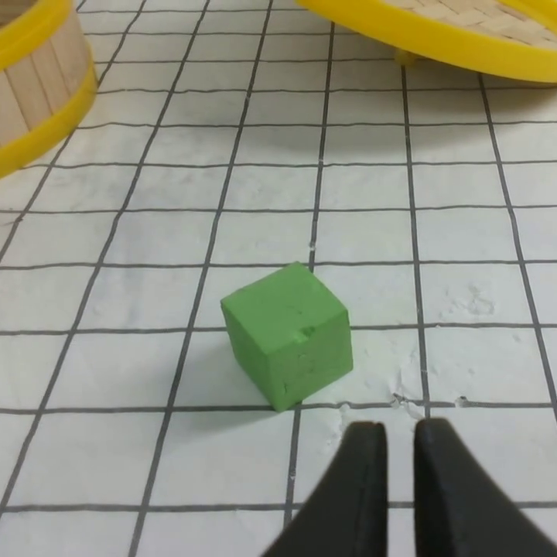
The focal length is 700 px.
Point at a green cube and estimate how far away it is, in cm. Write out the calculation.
Position in the image: (283, 312)
Endpoints: (258, 280), (323, 387)
Span in pixels = sqrt((323 - 258)^2 + (387 - 280)^2) = 125 px
True span ≈ 4.7 cm
Depth = focal length * true span / span in pixels = 700 * 4.7 / 125 = 26.3 cm
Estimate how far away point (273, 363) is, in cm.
24.0
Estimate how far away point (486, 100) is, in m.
0.42
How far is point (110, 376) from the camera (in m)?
0.28
